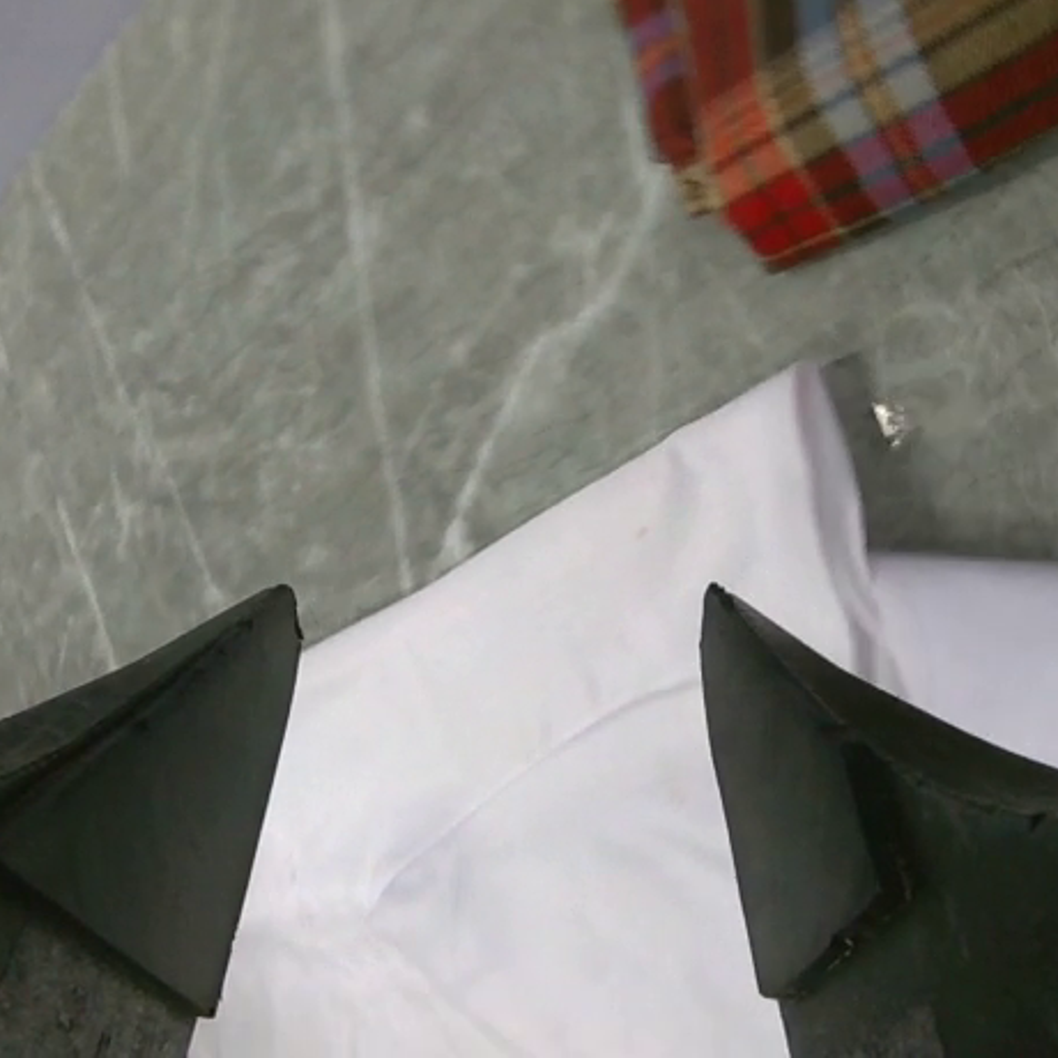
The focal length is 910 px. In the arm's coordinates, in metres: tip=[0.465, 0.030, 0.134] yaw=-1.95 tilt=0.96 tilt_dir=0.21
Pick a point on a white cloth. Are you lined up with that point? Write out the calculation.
White cloth: pixel (495, 868)
Going straight down, the gripper lands at: (768, 532)
Offset right in the picture: about -0.100 m
Offset up in the picture: about -0.129 m
Picture right, in the arm's axes = (cos(yaw), sin(yaw)) = (cos(-1.95), sin(-1.95)) = (-0.370, -0.929)
Picture up, in the arm's axes = (-sin(yaw), cos(yaw)) = (0.929, -0.370)
Move = offset right * picture right + offset up * picture up = -0.100 * (-0.370, -0.929) + (-0.129) * (0.929, -0.370) = (-0.083, 0.141) m
New position = tip + move = (0.465, 0.030) + (-0.083, 0.141) = (0.382, 0.171) m
Distance to move = sqrt((-0.083)^2 + 0.141^2) = 0.164 m
Lined up (within 0.02 m)? 0.164 >= 0.02, so no
